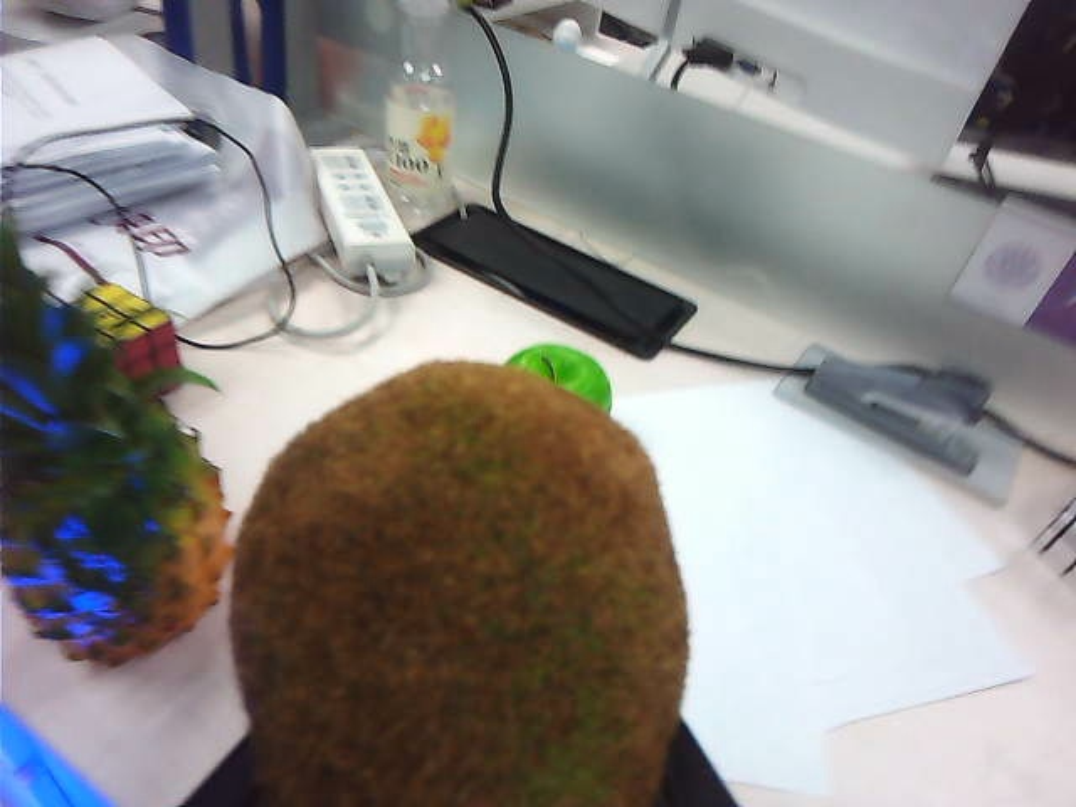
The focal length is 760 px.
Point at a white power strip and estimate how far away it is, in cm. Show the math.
Location: (367, 234)
Edge pixels: (326, 225), (391, 203)
Span in pixels = sqrt((391 - 326)**2 + (225 - 203)**2) = 69 px
Physical span ~ 6.0 cm
Depth = focal length * physical span / span in pixels = 760 * 6.0 / 69 = 66.1 cm
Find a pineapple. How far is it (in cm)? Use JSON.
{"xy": [113, 516], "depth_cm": 31.8}
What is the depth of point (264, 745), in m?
0.079
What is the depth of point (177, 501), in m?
0.343
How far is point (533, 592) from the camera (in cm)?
7.3
